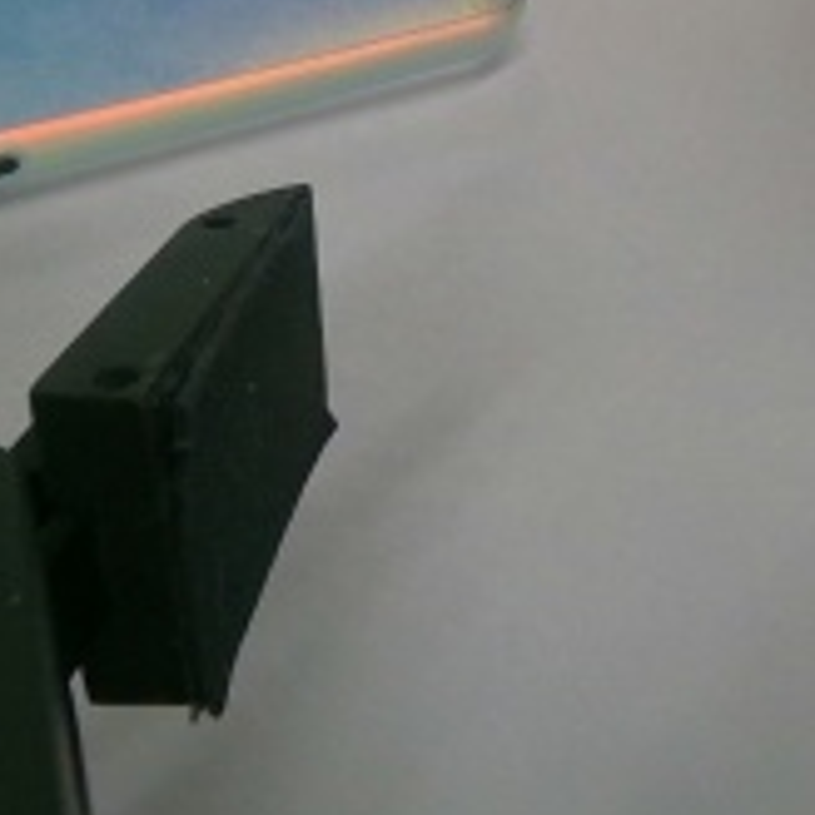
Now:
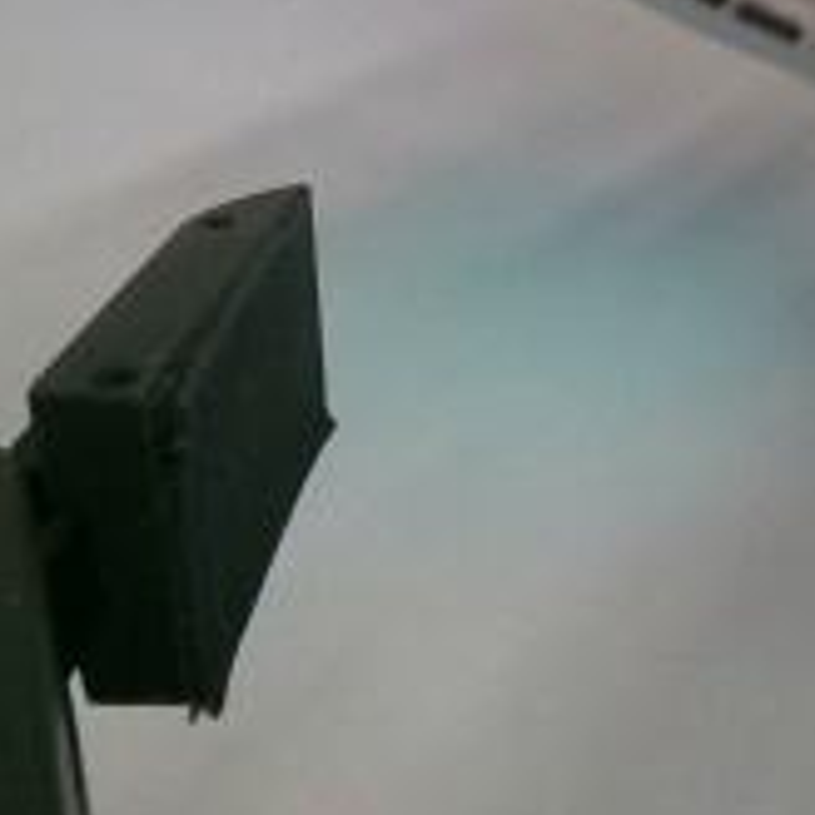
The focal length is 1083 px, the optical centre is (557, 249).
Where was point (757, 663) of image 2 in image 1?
out of view
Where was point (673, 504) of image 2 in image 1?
out of view
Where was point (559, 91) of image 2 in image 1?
out of view
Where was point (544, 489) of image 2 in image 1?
[715, 8]
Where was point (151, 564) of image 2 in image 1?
on the gripper
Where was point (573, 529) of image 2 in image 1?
[747, 40]
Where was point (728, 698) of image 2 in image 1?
out of view
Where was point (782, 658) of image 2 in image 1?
out of view
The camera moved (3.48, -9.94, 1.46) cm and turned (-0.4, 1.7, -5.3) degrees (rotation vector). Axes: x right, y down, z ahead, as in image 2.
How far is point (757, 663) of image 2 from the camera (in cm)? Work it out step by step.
Match in image 1: out of view, so can't triangulate
Depth ≈ 22.6 cm
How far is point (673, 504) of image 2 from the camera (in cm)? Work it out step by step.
Match in image 1: out of view, so can't triangulate
Depth ≈ 23.2 cm
